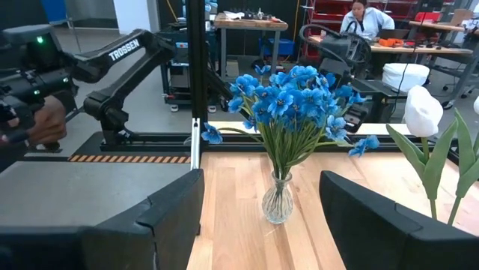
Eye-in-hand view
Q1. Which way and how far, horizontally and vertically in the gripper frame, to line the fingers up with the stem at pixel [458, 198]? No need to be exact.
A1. right 0.26 m / down 0.12 m

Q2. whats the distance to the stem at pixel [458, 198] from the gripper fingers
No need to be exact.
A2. 0.32 m

